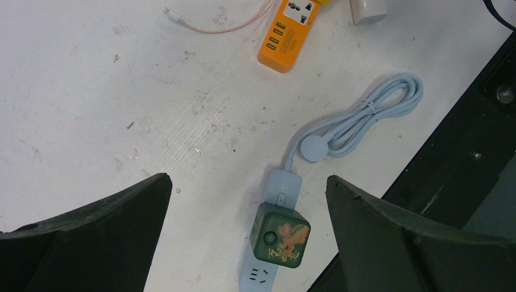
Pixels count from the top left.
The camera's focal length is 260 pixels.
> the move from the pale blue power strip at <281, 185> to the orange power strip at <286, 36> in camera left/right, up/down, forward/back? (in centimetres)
right by 0.7, up by 19.6 and back by 0.7
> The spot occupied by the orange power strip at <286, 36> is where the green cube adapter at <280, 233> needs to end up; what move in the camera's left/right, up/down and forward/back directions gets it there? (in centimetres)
right by 1.4, up by 24.2 and forward by 5.2
